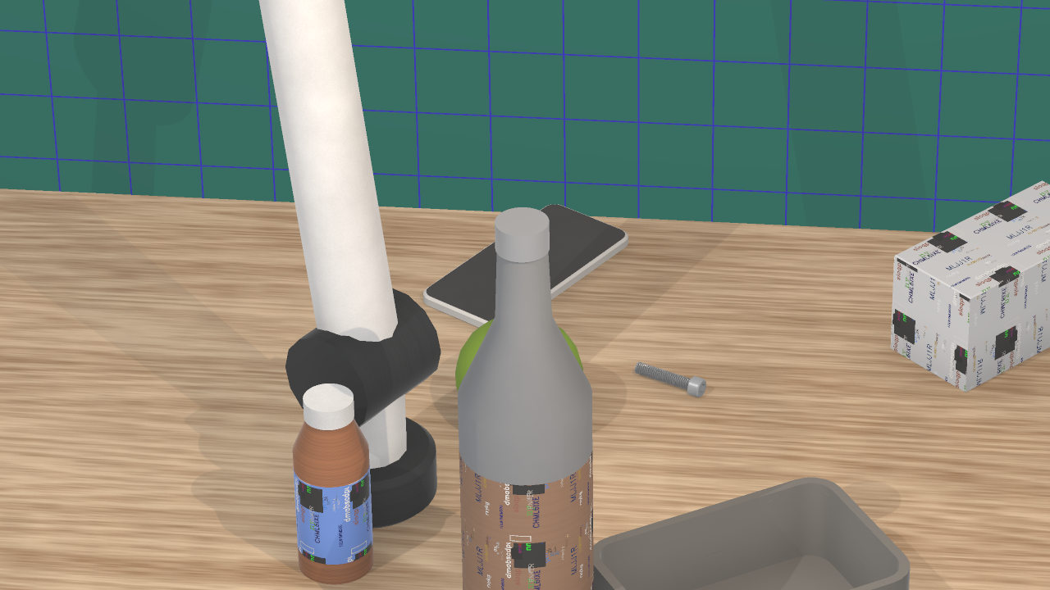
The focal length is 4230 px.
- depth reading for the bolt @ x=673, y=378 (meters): 2.71
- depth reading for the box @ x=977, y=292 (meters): 2.67
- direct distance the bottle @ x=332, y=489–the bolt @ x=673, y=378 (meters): 0.30
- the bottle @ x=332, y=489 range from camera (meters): 2.51
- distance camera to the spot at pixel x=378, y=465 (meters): 2.59
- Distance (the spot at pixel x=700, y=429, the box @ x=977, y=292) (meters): 0.19
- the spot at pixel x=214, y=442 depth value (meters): 2.67
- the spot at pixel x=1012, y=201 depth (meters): 2.76
